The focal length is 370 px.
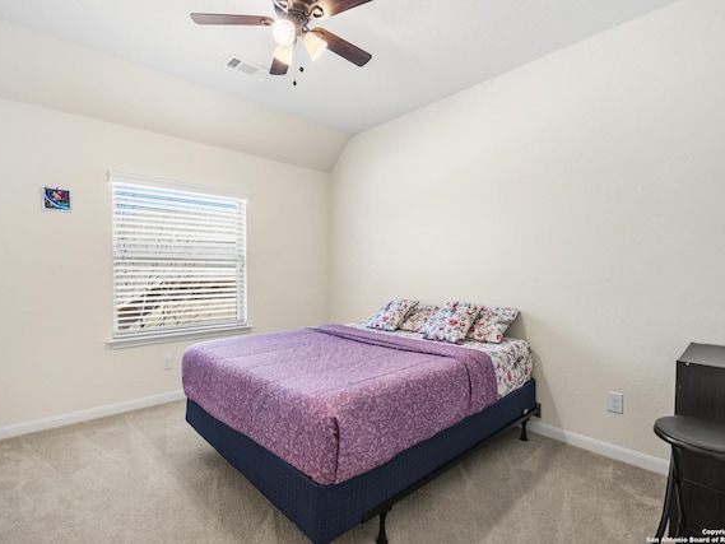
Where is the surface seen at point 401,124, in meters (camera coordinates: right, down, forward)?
(0.40, -1.52, 3.78)

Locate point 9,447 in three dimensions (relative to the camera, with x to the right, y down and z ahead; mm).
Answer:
(-2442, 1214, 2425)

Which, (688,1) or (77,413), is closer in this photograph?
(688,1)

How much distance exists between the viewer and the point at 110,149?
3024 mm

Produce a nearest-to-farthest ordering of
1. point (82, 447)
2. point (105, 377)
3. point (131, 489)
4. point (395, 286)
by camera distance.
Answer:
point (131, 489) < point (82, 447) < point (105, 377) < point (395, 286)

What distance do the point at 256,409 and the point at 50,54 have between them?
9.30 feet

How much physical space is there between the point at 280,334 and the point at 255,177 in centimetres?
192

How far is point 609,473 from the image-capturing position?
2.29 metres

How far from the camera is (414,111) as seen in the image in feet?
12.0

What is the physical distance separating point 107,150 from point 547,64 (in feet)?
11.7

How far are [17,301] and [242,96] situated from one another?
96.3 inches

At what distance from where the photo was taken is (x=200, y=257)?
3612 mm

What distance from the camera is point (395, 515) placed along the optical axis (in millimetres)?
1859

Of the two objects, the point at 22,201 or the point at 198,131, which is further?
the point at 198,131

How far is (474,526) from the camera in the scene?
179cm

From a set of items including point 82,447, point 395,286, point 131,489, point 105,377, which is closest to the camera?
point 131,489

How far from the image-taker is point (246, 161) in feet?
12.8

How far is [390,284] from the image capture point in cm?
395

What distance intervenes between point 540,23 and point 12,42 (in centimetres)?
347

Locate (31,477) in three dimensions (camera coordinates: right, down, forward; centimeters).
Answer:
(-198, 122, 209)

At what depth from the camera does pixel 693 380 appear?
1.59m

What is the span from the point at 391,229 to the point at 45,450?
3.34m

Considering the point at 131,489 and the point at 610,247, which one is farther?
the point at 610,247
